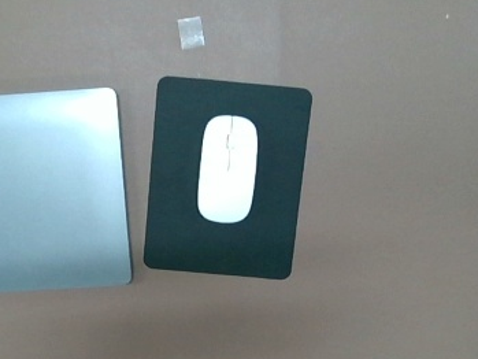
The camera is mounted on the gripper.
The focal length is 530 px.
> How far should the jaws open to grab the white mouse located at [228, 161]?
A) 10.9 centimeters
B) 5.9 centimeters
B
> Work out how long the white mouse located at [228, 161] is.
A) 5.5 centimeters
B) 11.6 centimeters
B
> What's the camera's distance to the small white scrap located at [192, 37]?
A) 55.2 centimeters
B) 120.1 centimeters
A
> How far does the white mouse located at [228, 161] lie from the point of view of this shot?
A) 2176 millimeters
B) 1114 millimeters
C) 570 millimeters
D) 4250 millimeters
C
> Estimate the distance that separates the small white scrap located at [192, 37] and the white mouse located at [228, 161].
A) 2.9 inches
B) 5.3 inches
B
